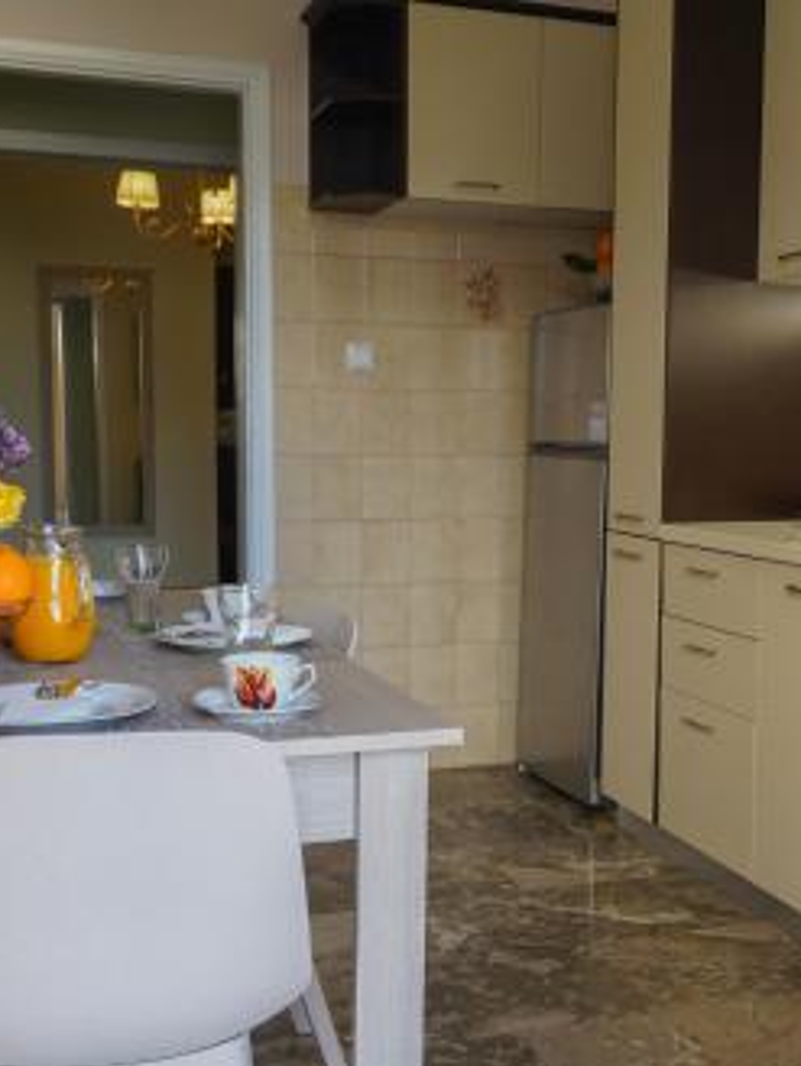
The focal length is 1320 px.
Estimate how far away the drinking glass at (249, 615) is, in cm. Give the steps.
Opposite edges: (244, 583), (244, 648)
Actual size ≈ 9.5 cm
Size in pixels = 648 − 583 = 65 px
Distance from the camera = focal length × actual size ÷ size in pixels = 1320 × 9.5 ÷ 65 = 192.9 cm
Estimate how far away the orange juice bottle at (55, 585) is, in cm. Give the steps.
Opposite edges: (67, 525), (49, 663)
Actual size ≈ 18.8 cm
Size in pixels = √((67 − 49)² + (663 − 525)²) = 139 px
Distance from the camera = focal length × actual size ÷ size in pixels = 1320 × 18.8 ÷ 139 = 178.5 cm
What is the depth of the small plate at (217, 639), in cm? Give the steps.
Opposite edges: (152, 637), (314, 635)
Actual size ≈ 24.5 cm
Size in pixels = √((314 − 152)² + (637 − 635)²) = 162 px
Distance from the camera = focal length × actual size ÷ size in pixels = 1320 × 24.5 ÷ 162 = 199.6 cm
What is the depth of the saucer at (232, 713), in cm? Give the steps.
Opposite edges: (191, 704), (318, 708)
Actual size ≈ 14.5 cm
Size in pixels = √((318 − 191)² + (708 − 704)²) = 127 px
Distance from the camera = focal length × actual size ÷ size in pixels = 1320 × 14.5 ÷ 127 = 150.7 cm
